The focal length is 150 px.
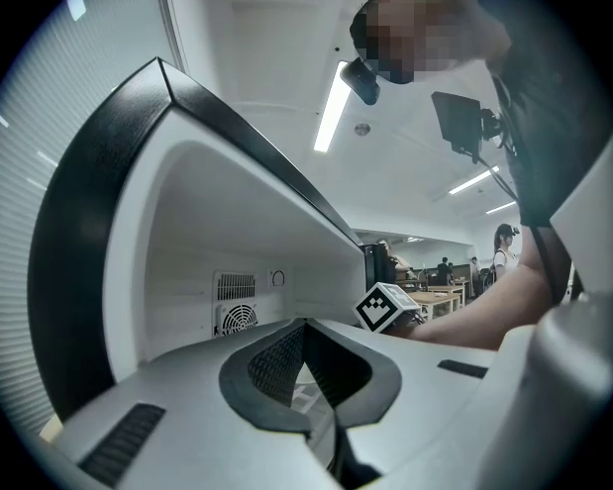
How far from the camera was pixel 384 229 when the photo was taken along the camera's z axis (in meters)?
3.210

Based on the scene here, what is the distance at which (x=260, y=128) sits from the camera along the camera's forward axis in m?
2.025

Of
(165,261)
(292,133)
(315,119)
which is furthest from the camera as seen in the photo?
(292,133)

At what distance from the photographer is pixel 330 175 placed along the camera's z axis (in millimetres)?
3092

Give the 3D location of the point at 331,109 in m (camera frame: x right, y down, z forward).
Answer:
(0.278, -1.485, 1.302)

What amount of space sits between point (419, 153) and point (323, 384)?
12.485 feet

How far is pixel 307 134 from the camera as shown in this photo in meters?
2.184

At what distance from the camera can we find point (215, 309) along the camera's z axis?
0.227 m

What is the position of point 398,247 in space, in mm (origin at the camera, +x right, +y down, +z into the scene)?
(3023, 93, 4495)

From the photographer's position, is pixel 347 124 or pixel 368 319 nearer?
pixel 368 319

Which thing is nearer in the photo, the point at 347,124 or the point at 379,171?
the point at 347,124

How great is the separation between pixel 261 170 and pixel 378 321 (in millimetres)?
235

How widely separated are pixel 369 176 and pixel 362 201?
0.603 metres

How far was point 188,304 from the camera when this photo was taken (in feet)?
0.620

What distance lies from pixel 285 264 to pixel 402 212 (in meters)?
3.962

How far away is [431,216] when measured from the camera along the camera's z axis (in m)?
3.562

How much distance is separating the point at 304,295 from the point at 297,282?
4.1 centimetres

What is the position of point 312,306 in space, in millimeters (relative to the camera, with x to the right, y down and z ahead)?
(16, 162, 378)

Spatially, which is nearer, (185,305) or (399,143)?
(185,305)

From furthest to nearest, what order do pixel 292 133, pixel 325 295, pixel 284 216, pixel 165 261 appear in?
pixel 292 133 → pixel 325 295 → pixel 165 261 → pixel 284 216

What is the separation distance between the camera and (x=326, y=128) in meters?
1.559

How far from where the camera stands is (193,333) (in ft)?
0.606

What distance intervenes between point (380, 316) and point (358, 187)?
3522mm
